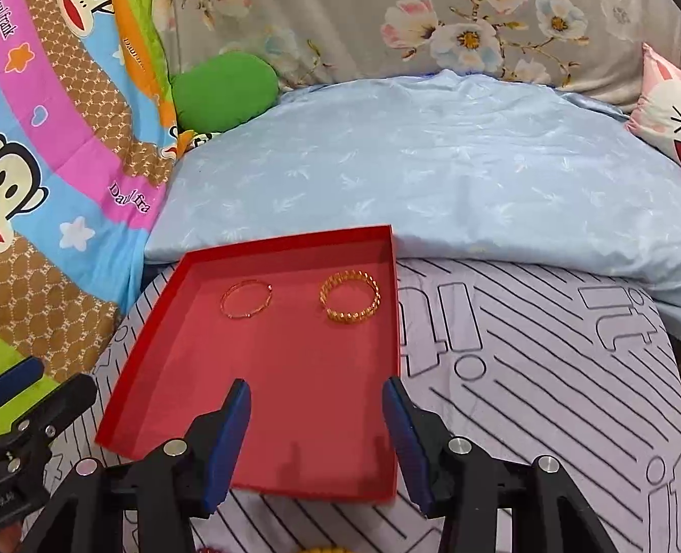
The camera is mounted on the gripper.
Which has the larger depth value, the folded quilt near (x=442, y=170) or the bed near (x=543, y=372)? the folded quilt
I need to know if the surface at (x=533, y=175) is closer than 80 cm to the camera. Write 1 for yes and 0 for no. 1
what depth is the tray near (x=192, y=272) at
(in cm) 35.4 cm
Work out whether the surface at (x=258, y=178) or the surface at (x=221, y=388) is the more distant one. the surface at (x=258, y=178)
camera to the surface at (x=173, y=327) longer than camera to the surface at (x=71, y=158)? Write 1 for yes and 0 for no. 0
